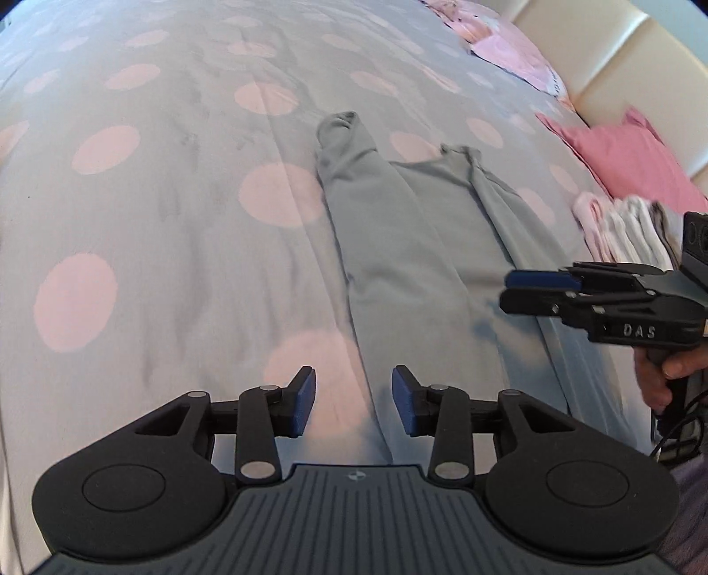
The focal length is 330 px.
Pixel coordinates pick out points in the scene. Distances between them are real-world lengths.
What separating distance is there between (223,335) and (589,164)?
771mm

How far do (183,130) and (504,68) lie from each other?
880mm

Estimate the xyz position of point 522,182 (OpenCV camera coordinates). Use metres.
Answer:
(0.234, -0.157, 0.403)

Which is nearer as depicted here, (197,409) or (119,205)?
(197,409)

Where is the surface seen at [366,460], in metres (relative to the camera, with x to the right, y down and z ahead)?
(0.007, 0.103, 0.186)

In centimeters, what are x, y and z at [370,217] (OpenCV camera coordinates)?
(1.1, -5.7, 24.3)

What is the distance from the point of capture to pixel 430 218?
0.972ft

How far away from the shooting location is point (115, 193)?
0.20 metres

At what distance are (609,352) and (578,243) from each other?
16.0cm

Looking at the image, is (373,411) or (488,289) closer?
(373,411)

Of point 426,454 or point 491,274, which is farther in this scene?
point 491,274

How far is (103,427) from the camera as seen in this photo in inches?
5.53

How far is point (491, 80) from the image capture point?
60.3 centimetres

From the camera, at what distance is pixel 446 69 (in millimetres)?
525

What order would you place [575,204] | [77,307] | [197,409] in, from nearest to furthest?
[197,409], [77,307], [575,204]

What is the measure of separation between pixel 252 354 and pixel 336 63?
427mm

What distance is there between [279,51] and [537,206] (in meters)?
0.42

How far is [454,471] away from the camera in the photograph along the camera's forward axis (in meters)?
0.06

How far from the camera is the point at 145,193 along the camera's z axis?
0.694 feet

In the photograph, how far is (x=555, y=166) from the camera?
485 mm

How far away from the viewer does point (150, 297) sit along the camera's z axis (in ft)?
0.60

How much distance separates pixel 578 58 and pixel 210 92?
1173mm

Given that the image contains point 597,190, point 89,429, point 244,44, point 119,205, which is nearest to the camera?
point 89,429
